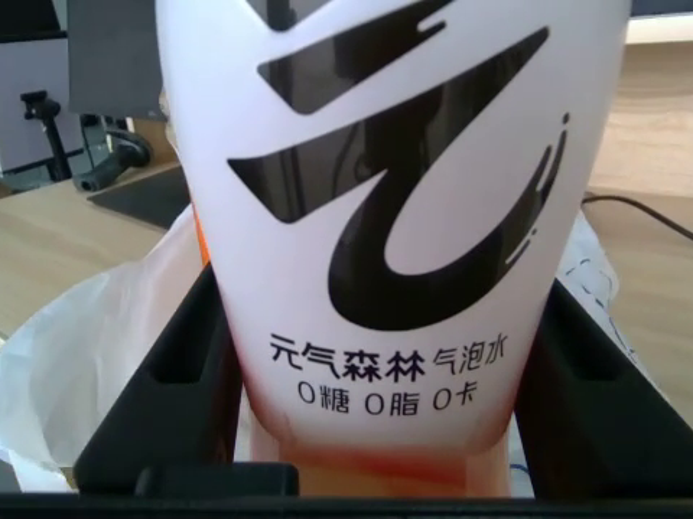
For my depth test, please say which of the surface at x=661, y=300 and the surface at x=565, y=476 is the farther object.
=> The surface at x=661, y=300 is the farther one.
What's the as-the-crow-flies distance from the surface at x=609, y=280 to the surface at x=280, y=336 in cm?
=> About 24.1 cm, straight-line.
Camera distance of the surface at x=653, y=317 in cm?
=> The camera is 31.5 cm from the surface at x=653, y=317.
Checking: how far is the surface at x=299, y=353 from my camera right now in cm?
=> It's about 7.3 cm away.
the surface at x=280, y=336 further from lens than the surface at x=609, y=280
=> No.
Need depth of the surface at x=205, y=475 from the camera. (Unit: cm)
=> It's 6.2 cm away.
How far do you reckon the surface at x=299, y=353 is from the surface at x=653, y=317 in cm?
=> Looks like 32.0 cm.
